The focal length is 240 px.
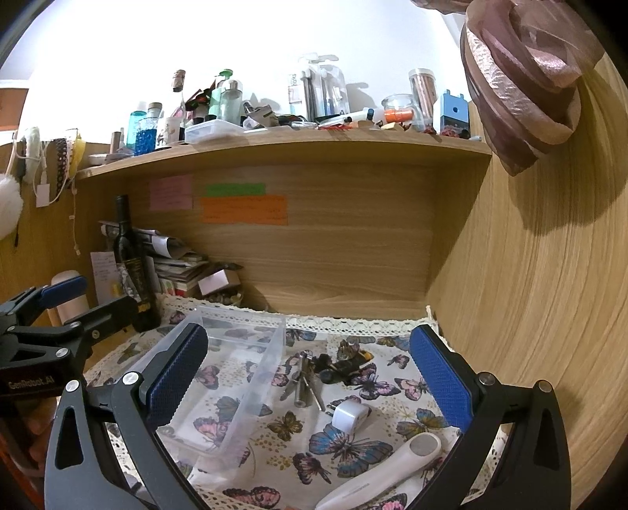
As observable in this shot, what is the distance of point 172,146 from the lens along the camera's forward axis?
320 millimetres

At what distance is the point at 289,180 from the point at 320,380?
14.98 inches

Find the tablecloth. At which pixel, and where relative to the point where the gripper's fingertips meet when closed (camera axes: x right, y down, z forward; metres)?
(353, 439), offset (0.053, 0.176, 0.097)

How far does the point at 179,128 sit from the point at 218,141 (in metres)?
0.130

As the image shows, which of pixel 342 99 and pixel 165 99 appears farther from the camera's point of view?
pixel 165 99

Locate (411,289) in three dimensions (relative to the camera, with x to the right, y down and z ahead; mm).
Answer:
(230, 64, 505)

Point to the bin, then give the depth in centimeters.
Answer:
(232, 377), 32.8 centimeters

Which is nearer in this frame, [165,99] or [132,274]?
[132,274]

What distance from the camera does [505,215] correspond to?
0.695 feet

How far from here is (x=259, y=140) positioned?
267 mm

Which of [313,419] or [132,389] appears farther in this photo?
[313,419]

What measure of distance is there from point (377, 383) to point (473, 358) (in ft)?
0.488

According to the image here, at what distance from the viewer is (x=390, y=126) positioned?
25.0 centimetres

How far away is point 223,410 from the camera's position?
26.0 cm

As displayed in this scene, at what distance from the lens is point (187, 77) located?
0.459 meters

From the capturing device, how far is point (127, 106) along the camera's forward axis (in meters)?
0.498

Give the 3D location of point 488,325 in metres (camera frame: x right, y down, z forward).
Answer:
(0.228, 0.082, 0.237)

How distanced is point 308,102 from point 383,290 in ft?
1.393

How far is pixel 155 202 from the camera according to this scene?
537mm
